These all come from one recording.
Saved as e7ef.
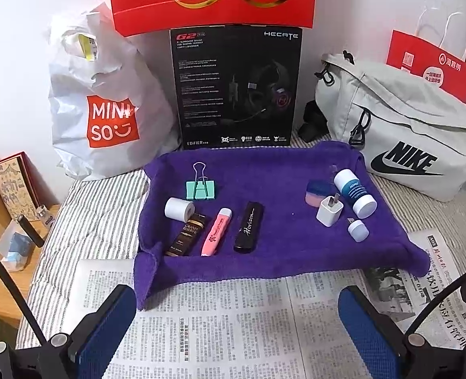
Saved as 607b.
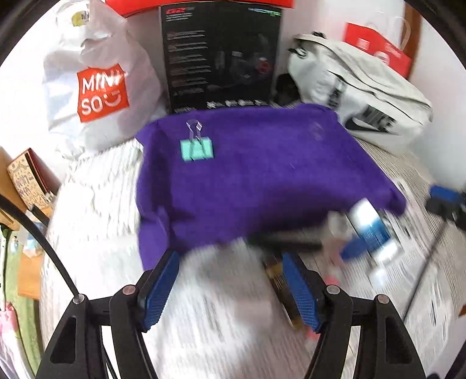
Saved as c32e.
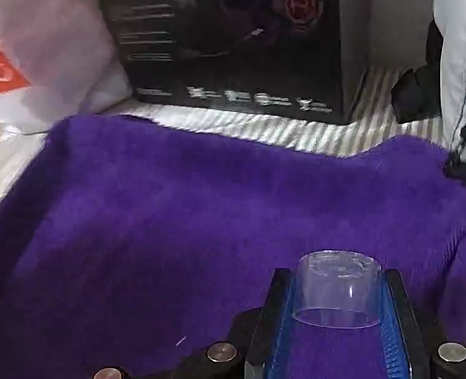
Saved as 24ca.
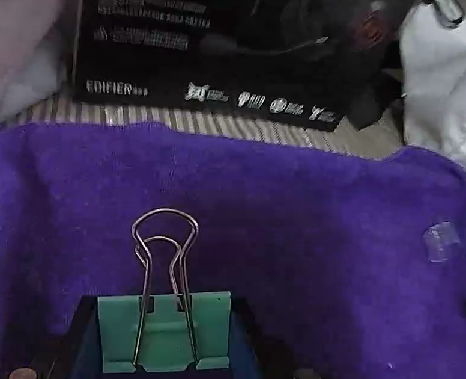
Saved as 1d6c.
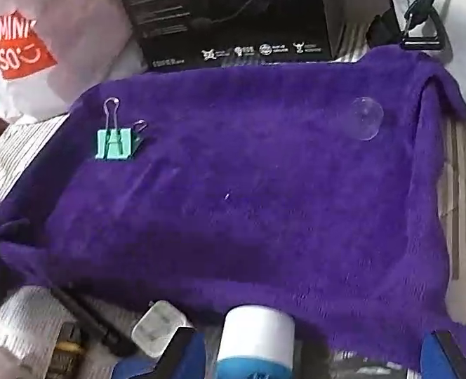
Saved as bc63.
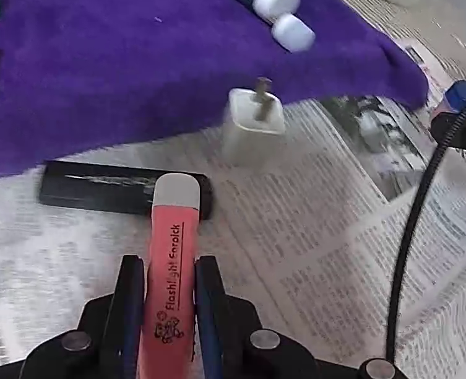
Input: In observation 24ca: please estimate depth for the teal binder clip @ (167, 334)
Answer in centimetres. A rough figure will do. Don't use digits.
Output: ten centimetres
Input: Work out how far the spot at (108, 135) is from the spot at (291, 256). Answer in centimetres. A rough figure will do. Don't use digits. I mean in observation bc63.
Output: ten centimetres
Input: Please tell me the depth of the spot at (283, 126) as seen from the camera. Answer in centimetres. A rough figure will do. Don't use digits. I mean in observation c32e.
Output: twenty-nine centimetres
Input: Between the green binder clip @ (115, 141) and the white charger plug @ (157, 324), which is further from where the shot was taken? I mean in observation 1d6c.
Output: the green binder clip
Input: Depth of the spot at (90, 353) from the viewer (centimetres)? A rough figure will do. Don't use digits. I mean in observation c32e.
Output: twenty centimetres
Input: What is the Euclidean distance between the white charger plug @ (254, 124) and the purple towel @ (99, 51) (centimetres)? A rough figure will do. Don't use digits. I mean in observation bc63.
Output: eleven centimetres
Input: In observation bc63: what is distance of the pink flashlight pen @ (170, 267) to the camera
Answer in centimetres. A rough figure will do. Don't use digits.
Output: twelve centimetres
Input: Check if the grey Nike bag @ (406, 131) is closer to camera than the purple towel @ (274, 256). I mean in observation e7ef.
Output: no
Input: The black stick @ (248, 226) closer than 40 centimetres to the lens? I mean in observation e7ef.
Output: yes
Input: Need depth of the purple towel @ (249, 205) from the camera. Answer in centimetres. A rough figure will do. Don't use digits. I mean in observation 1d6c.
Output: twenty-nine centimetres
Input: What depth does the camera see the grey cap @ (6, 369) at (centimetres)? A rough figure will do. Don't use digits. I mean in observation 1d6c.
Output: twenty-five centimetres
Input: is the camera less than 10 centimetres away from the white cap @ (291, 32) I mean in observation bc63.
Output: no
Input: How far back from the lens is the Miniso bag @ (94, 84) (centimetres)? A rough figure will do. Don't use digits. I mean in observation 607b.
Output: eighteen centimetres
